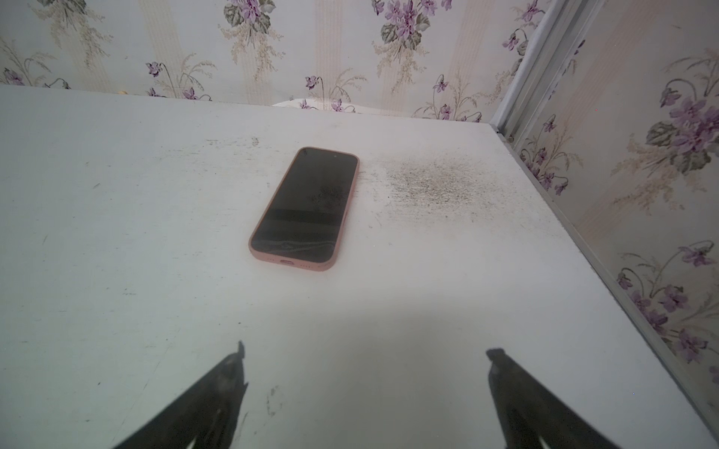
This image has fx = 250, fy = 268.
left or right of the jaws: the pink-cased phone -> left
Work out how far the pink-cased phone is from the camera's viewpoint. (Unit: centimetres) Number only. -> 21.3
